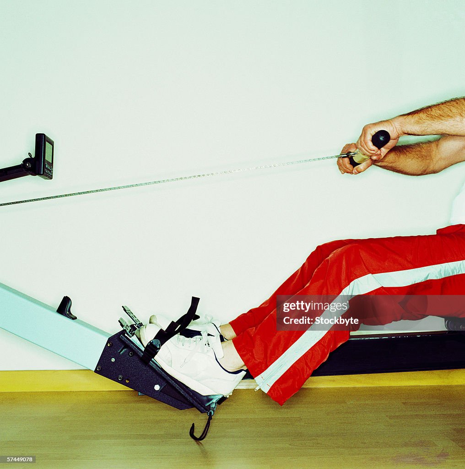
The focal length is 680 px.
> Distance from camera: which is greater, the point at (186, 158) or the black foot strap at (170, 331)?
point at (186, 158)
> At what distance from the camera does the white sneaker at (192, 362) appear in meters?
1.66
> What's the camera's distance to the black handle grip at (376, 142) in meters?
1.80
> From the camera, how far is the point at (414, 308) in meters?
1.79
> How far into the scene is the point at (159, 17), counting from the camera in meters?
2.30
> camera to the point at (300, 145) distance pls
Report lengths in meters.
2.30
